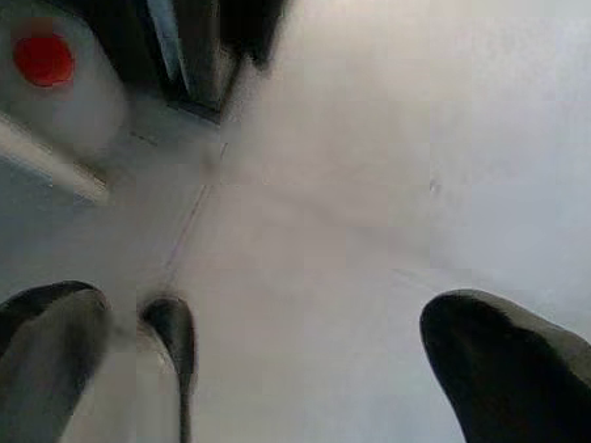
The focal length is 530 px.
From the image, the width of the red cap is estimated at 4.0cm.
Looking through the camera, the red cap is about 38.8cm away.
